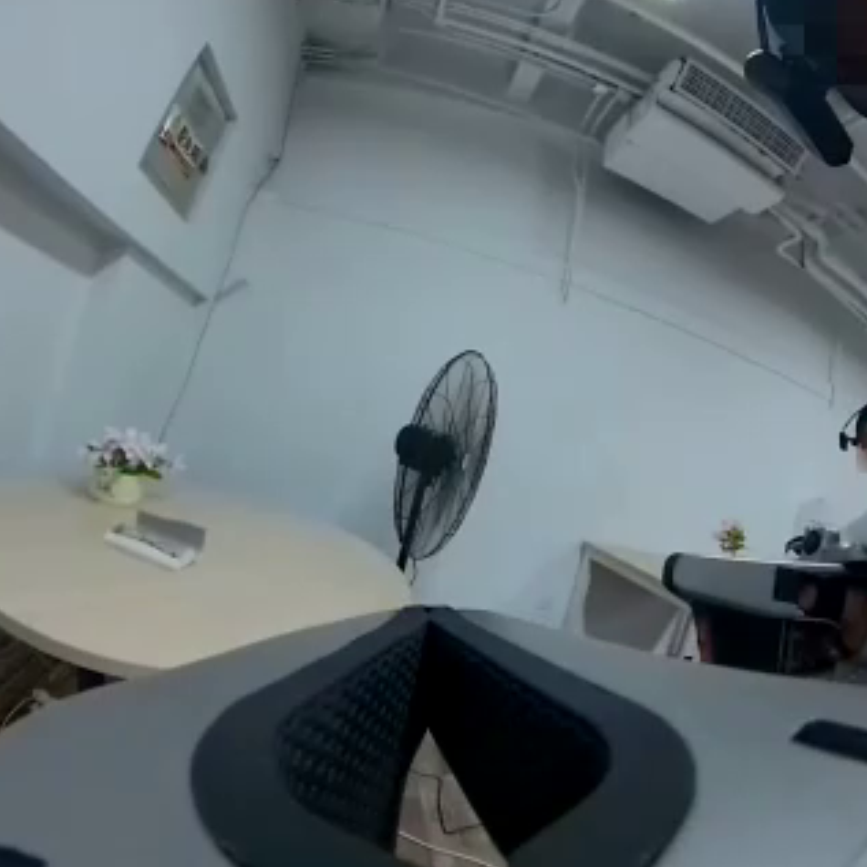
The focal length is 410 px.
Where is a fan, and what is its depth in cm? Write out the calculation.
Pixel: (441, 444)
Opposite edges: (394, 444), (479, 473)
Size in the image = sqrt((479 - 394)^2 + (473 - 444)^2) = 90 px
Physical size ≈ 35.6 cm
Depth = focal length * physical size / size in the image = 410 * 35.6 / 90 = 162.2 cm
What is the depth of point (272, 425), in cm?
201.8
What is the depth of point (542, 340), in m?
2.25
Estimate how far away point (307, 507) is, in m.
2.04
